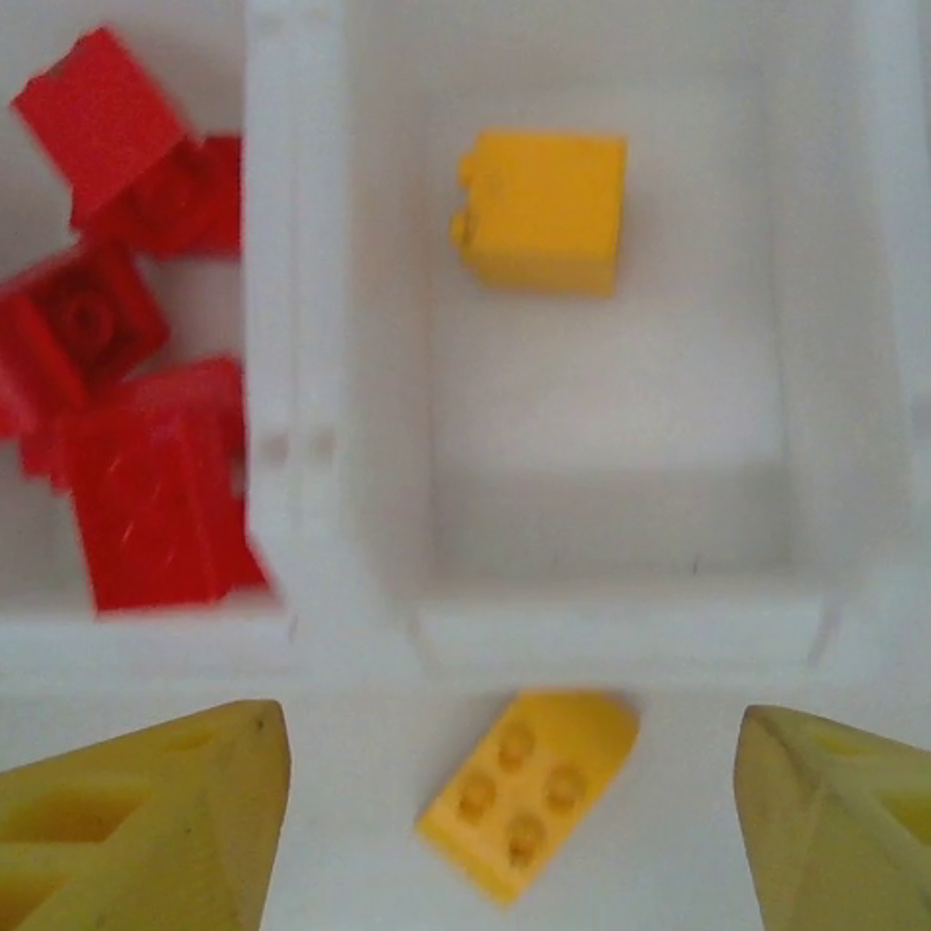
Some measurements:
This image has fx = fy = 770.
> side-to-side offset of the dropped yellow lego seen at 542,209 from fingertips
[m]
right by 0.007
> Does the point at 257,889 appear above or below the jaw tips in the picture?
below
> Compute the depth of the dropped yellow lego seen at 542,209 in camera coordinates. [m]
0.189
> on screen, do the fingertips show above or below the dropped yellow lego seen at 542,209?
below
